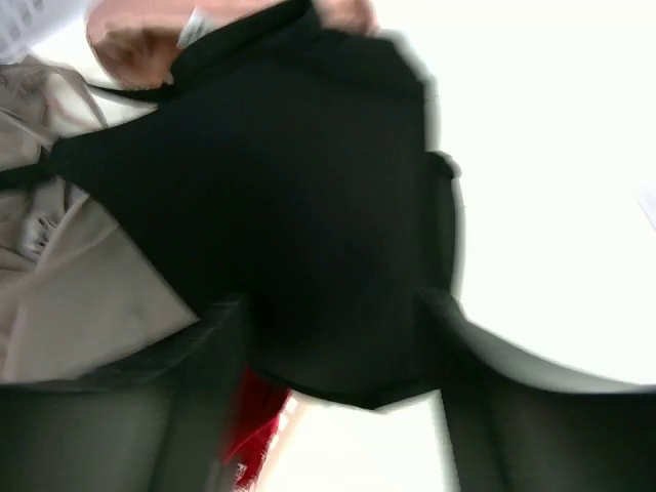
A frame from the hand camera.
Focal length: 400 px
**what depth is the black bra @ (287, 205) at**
15.4 centimeters

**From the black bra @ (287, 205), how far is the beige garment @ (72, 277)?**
7.9 centimeters

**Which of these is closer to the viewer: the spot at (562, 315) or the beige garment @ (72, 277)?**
The beige garment @ (72, 277)

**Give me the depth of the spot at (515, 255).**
45.4 centimeters

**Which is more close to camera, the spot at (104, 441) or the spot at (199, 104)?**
The spot at (104, 441)

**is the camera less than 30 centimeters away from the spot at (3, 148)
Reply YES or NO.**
YES

